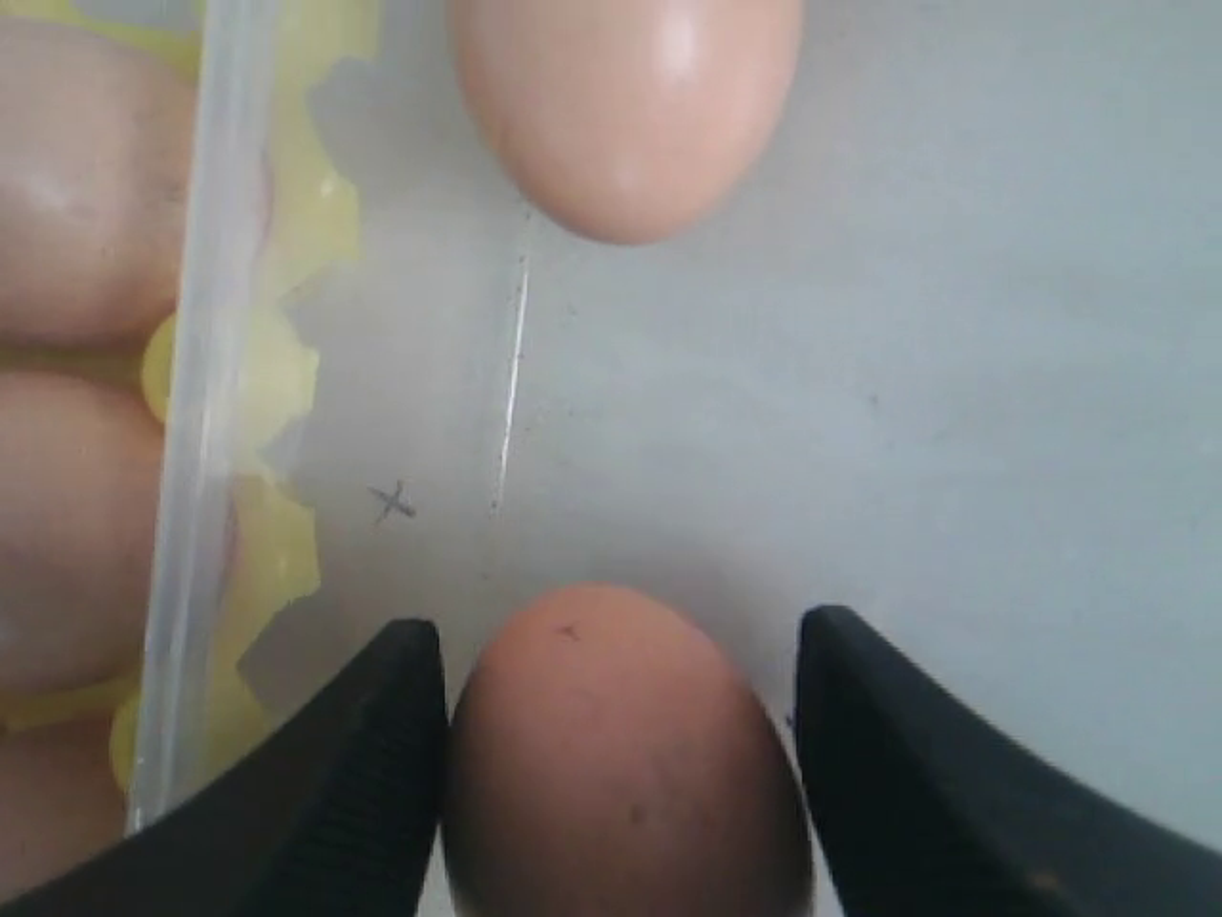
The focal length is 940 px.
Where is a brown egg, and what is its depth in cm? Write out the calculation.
Pixel: (625, 113)
Edges: (478, 121), (778, 121)
Apparent size = 778 - 478 = 300 px
Physical size ~ 3.4 cm
Distance = focal length * physical size / apparent size = 940 * 3.4 / 300 = 10.7 cm
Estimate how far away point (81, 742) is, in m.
0.129
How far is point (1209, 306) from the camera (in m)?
0.113
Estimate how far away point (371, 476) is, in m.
0.163
